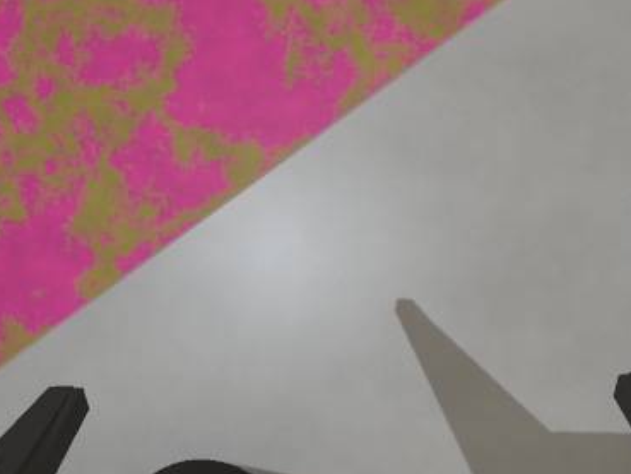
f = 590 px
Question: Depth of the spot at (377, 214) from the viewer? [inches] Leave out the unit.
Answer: 9.8

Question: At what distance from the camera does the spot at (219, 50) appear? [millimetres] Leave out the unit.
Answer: 1081

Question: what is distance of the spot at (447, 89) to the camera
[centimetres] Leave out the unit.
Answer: 24.3

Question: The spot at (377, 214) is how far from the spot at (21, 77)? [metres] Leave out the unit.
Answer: 1.126

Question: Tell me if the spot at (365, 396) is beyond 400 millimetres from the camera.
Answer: No.

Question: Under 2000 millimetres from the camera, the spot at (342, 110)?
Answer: Yes.

